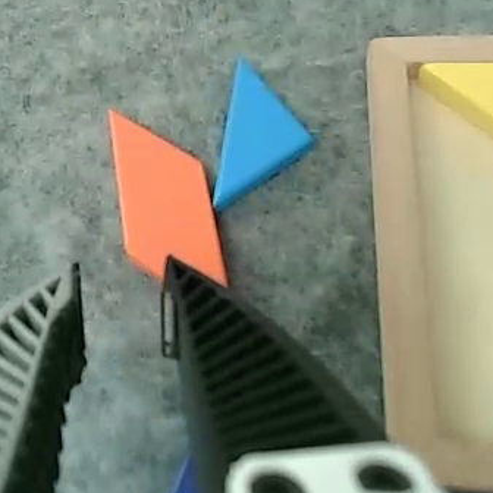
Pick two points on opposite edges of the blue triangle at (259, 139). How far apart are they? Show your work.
Actual size ≈ 2.4 cm
Edges: (225, 134), (309, 148)
Size in the image = √((309 − 225)² + (148 − 134)²) = 85 px
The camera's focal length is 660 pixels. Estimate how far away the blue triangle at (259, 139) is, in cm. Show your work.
Depth = focal length × actual size / size in the image = 660 × 2.4 / 85 = 18.6 cm
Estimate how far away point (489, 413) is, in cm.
15.5
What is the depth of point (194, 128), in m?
0.200
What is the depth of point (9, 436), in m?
0.084
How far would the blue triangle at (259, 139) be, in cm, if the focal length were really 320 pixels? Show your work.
Depth = focal length × actual size / size in the image = 320 × 2.4 / 85 = 9.0 cm
